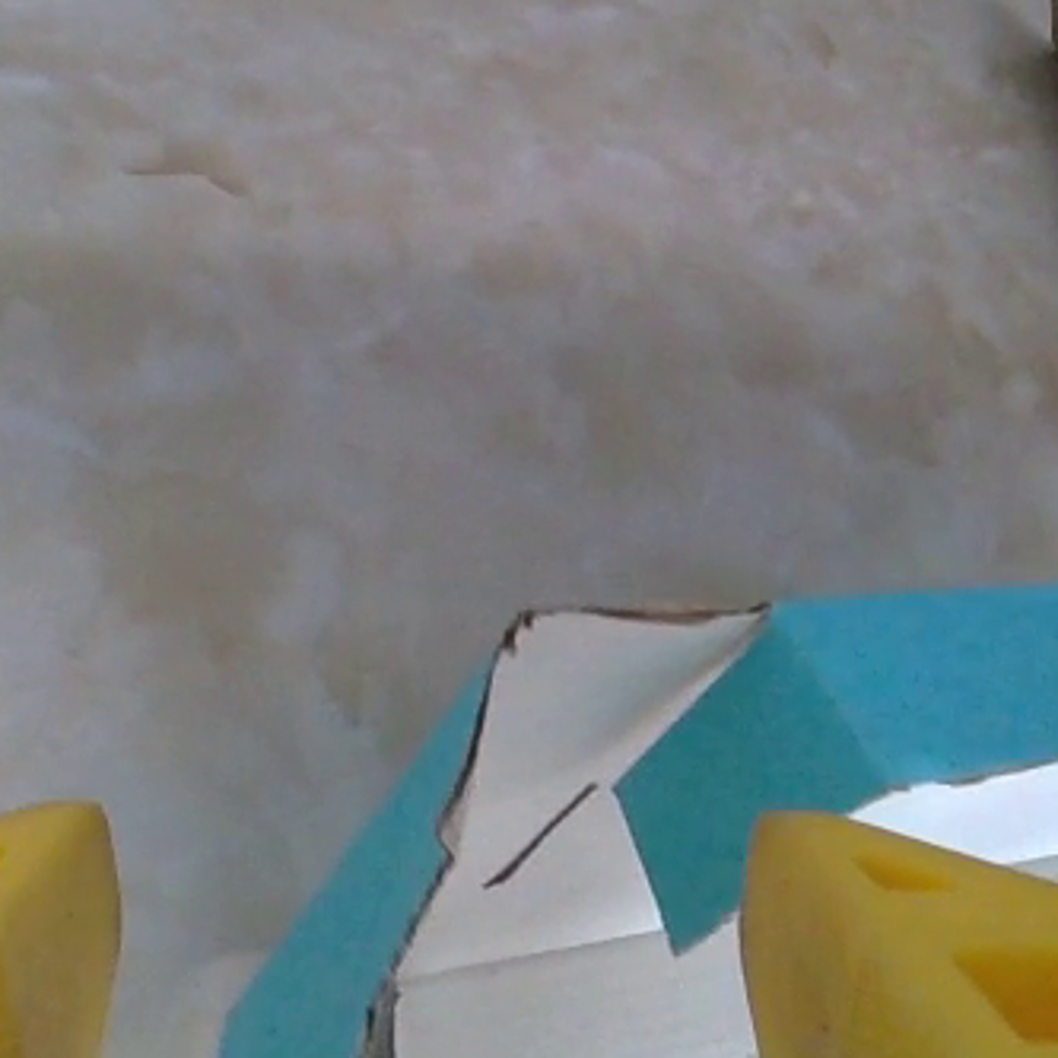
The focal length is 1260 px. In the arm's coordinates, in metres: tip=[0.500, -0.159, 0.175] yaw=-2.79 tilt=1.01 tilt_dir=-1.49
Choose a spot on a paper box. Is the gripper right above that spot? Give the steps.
Paper box: pixel (509, 935)
Going straight down, the gripper lands at: (81, 989)
Offset right in the picture ≈ 0.078 m
Offset up in the picture ≈ 0.012 m
Picture right, in the arm's axes = (cos(yaw), sin(yaw)) = (cos(-2.79), sin(-2.79)) = (-0.939, -0.344)
Picture up, in the arm's axes = (-sin(yaw), cos(yaw)) = (0.344, -0.939)
Move = offset right × picture right + offset up × picture up = 0.078 × (-0.939, -0.344) + 0.012 × (0.344, -0.939) = (-0.069, -0.038) m
New position = tip + move = (0.500, -0.159) + (-0.069, -0.038) = (0.431, -0.197) m
Distance to move = √((-0.069)² + (-0.038)²) = 0.079 m
Lined up (within 0.02 m)? 0.079 ≥ 0.02, so no
